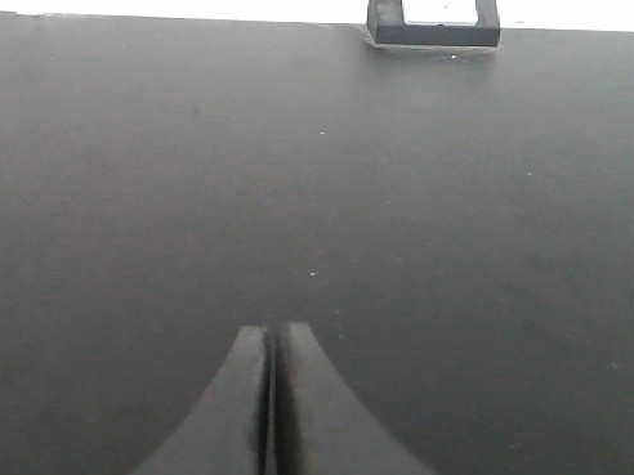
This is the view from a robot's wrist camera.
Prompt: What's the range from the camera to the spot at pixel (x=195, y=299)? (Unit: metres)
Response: 0.346

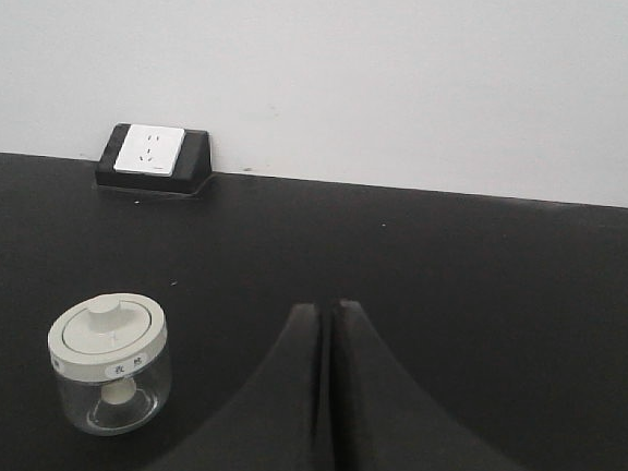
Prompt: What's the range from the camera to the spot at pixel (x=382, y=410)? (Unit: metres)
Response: 0.078

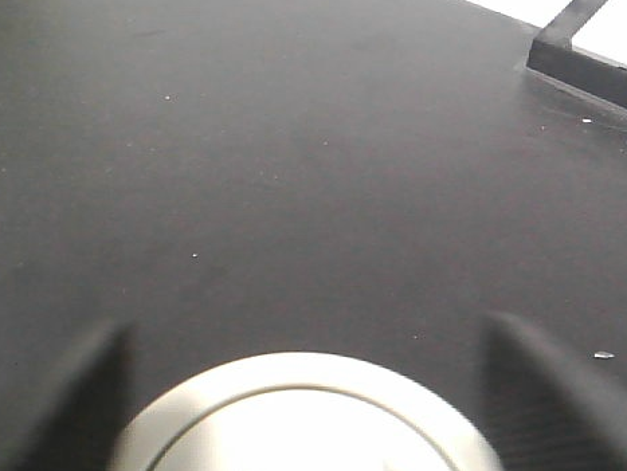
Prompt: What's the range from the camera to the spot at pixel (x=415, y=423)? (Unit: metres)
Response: 0.123

